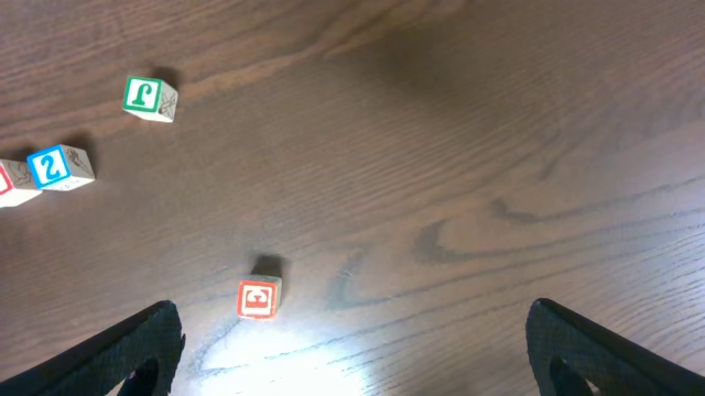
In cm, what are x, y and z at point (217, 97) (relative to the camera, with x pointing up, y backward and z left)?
(9.1, -32.9, 12.1)

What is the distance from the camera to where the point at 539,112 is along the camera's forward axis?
334 millimetres

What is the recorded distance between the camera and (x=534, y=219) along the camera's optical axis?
0.329m

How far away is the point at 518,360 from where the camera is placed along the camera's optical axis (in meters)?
0.324

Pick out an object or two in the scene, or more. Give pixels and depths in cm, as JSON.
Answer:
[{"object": "green-bordered cube", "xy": [148, 98], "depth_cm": 29.7}]

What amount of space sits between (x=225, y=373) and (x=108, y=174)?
209mm

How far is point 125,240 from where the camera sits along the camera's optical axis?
322 millimetres

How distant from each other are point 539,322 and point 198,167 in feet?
1.006

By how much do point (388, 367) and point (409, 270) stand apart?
0.296ft

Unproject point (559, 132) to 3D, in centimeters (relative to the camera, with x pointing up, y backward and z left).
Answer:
(6.0, -33.3, -19.7)

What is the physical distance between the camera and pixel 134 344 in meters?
0.079

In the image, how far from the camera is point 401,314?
1.062ft

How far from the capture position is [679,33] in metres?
0.340

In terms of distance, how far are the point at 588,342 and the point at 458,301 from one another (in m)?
0.270

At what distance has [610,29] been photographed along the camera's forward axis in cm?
33.9
